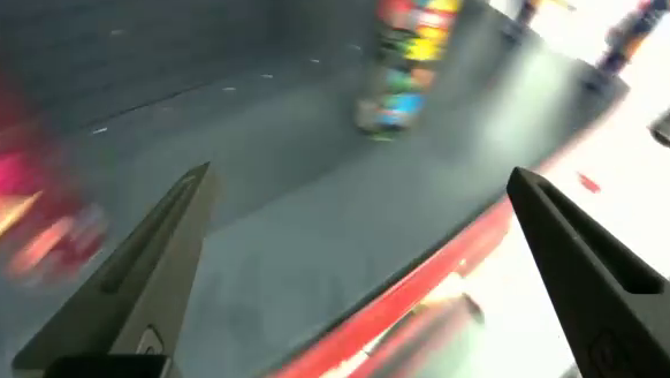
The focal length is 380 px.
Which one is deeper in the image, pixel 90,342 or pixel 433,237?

pixel 433,237

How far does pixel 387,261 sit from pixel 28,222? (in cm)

29.3

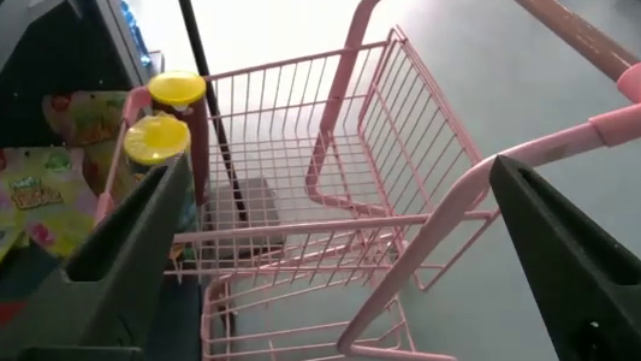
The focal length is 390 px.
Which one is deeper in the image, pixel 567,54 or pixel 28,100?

pixel 567,54

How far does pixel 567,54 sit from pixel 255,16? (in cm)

173.0

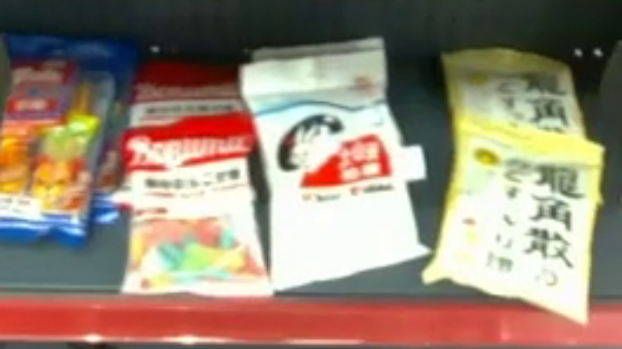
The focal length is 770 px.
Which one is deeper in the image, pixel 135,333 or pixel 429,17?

pixel 429,17

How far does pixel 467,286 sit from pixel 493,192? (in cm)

9.8

